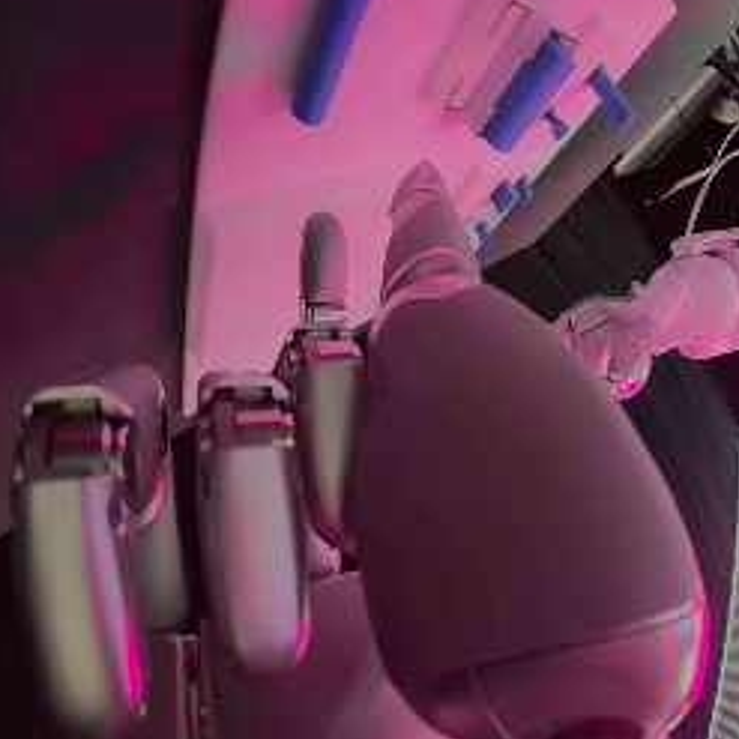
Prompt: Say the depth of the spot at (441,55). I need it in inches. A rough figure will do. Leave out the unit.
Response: 6

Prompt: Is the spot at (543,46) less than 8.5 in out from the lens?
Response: Yes

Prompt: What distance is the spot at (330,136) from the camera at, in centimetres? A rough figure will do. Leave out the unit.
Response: 16

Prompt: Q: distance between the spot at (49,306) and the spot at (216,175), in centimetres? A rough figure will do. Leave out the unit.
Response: 8

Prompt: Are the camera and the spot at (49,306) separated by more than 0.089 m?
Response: Yes

